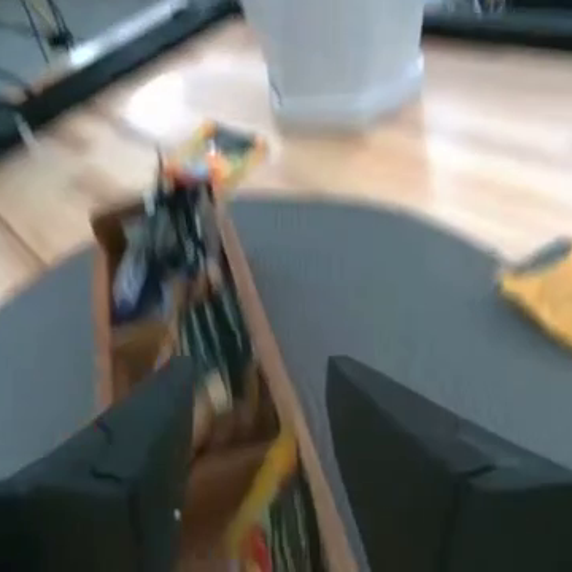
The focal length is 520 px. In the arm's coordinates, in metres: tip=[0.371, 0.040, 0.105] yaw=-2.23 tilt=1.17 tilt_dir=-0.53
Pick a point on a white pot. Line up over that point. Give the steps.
White pot: at (342, 53)
Where the gripper would land: (312, 496)
Error right in the picture: about 0.060 m
Error up in the picture: about 0.307 m
Picture right, in the arm's axes = (cos(yaw), sin(yaw)) = (cos(-2.23), sin(-2.23)) = (-0.612, -0.790)
Picture up, in the arm's axes = (-sin(yaw), cos(yaw)) = (0.790, -0.612)
Move = error right * picture right + error up * picture up = 0.060 * (-0.612, -0.790) + 0.307 * (0.790, -0.612) = (0.206, -0.235) m
New position = tip + move = (0.371, 0.040) + (0.206, -0.235) = (0.577, -0.195) m
Distance to move = sqrt(0.206^2 + (-0.235)^2) = 0.313 m
Lined up before the move (within 0.02 m)? 0.313 >= 0.02, so no
